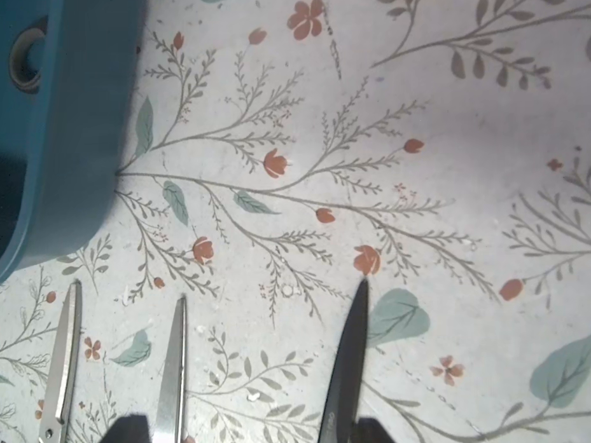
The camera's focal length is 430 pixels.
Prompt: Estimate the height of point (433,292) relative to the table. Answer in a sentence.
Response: Point (433,292) is 0.0 cm above the table.

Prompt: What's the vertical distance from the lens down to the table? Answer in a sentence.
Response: The camera is 18.6 cm above the table.

